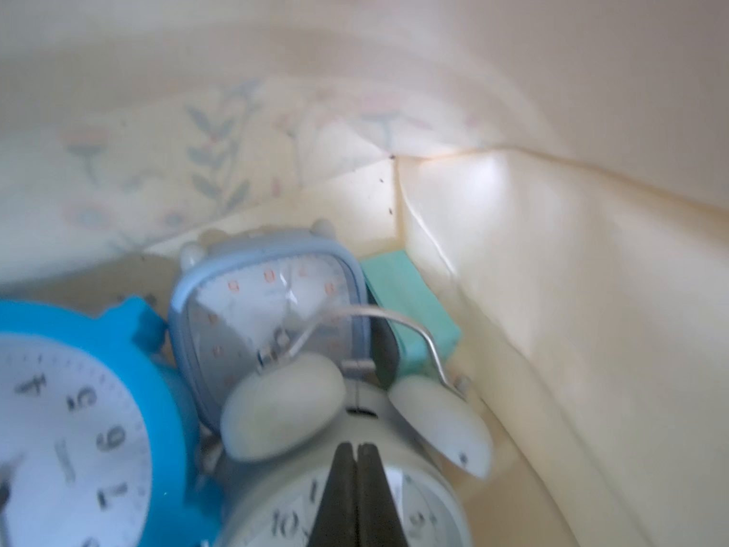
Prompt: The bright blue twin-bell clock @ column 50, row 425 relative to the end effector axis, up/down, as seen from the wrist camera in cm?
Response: 0.9cm up

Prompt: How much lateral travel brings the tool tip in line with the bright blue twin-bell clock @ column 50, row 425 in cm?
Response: 9.3cm left

